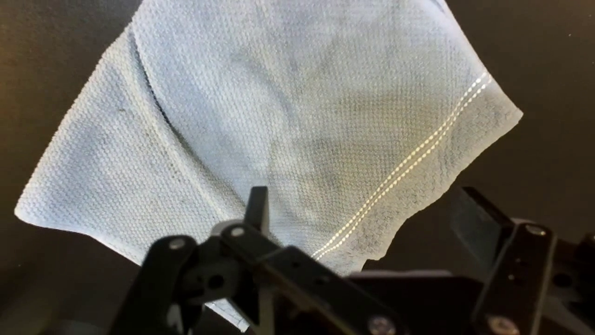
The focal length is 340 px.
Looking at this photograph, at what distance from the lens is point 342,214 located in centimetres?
36.5

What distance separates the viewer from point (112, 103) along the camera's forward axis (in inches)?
11.73

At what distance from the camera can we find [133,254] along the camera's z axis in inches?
14.52

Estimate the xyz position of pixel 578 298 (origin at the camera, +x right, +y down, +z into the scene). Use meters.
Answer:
(0.093, 0.044, 0.114)

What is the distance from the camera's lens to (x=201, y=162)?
12.91 inches

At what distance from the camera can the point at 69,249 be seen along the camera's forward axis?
0.373 m

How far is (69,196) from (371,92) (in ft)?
0.981

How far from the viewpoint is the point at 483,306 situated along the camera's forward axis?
7.4cm

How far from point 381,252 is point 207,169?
218mm

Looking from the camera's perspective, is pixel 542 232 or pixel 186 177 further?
pixel 186 177

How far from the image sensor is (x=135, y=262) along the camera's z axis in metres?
0.375

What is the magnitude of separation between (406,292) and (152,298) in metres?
0.065

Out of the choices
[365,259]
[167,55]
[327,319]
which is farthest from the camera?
[365,259]

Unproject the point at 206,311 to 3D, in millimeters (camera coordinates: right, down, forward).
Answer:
(-115, 177, 422)

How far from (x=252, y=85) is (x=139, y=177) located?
144mm

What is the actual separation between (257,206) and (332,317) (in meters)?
0.071

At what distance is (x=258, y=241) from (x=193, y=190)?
0.249m

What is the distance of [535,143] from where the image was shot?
1.165 feet

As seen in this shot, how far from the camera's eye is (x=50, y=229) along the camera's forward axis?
1.184 feet

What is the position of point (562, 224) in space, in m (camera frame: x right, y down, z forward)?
(0.309, 0.066, 0.401)

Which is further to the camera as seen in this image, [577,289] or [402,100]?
[402,100]

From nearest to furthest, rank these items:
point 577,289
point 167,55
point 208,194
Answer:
point 577,289 < point 167,55 < point 208,194

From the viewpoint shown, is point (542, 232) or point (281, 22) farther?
point (281, 22)
